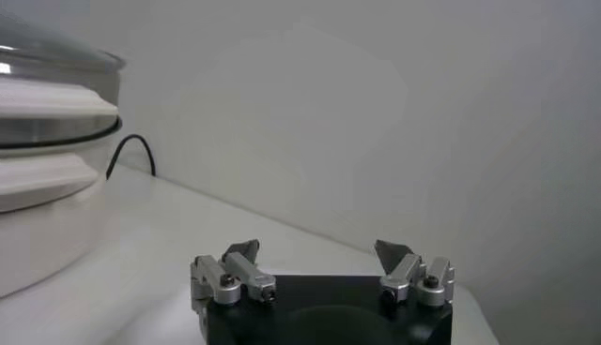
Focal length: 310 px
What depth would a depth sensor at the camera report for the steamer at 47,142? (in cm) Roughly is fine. about 25 cm
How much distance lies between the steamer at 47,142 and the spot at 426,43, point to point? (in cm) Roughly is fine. about 47 cm
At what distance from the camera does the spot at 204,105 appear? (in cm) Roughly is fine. about 55 cm
